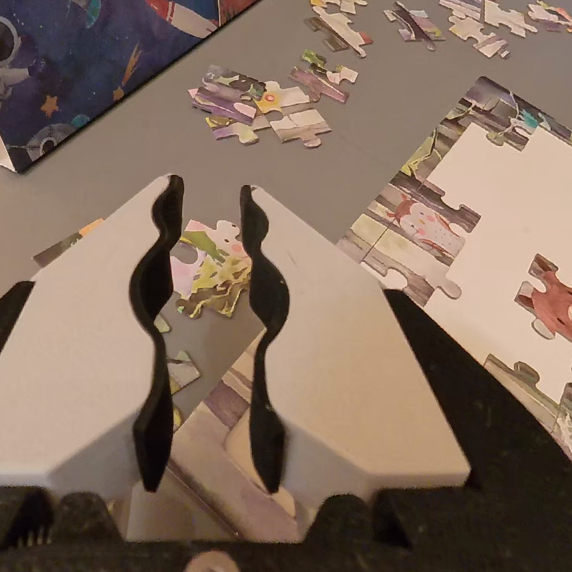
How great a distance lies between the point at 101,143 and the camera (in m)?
0.211

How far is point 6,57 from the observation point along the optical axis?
0.524ft

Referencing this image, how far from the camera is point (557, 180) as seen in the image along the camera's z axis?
11.75 inches

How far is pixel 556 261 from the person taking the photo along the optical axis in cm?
26.4

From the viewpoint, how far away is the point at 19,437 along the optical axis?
6.6 cm

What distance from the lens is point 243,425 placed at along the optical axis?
175mm

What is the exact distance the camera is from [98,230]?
10.5 cm

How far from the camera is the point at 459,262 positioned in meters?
0.244
